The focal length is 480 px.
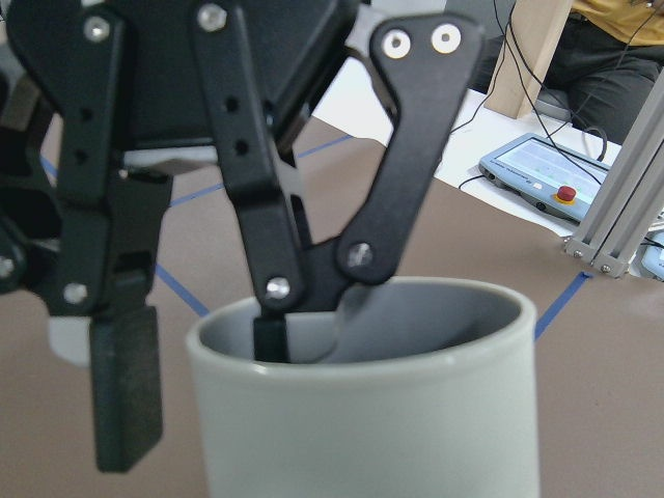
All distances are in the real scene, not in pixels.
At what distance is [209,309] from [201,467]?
15.0 cm

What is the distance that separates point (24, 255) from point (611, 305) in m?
0.549

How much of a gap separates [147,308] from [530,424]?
0.102 metres

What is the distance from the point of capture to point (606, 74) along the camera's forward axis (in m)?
1.319

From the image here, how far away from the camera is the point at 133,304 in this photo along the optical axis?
0.403ft

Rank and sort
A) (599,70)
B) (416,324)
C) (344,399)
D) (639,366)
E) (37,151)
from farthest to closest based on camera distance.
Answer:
(599,70) > (639,366) > (416,324) > (37,151) > (344,399)

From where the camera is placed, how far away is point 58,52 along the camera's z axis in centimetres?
10.8

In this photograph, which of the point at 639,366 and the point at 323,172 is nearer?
the point at 639,366

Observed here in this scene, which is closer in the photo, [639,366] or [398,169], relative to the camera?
[398,169]

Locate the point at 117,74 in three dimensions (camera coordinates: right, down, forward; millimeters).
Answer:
(-48, -38, 106)

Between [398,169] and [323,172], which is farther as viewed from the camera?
[323,172]

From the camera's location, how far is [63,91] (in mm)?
109

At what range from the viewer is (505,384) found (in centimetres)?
10.6

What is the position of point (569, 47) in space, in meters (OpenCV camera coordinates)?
(0.678, -0.576, 1.377)

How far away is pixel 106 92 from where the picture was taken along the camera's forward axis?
106 mm

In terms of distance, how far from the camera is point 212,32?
0.103m

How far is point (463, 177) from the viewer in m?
0.925

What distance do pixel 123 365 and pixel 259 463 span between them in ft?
0.148

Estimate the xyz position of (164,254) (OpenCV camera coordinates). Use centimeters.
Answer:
(-17.5, 0.8, 49.7)

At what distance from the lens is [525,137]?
1.020 m

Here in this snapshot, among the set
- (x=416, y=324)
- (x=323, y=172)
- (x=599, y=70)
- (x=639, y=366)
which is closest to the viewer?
(x=416, y=324)

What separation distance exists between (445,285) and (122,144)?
103 mm

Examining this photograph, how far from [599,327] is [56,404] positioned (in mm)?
492
